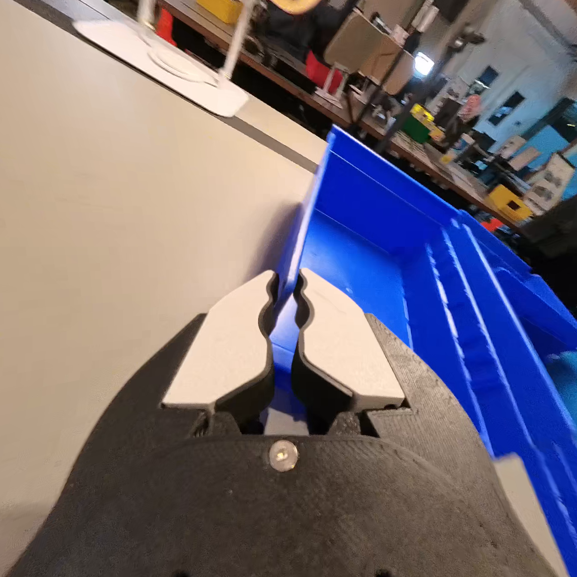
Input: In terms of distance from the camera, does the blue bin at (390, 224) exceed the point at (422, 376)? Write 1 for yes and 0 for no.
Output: 1
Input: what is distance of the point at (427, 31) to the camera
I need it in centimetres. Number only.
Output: 384.9
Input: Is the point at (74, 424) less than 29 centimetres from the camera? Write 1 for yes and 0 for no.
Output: 1
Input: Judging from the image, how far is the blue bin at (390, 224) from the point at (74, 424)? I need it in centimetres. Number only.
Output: 39.6
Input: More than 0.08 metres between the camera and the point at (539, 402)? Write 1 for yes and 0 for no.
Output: 1
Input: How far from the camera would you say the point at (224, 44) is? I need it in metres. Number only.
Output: 1.235
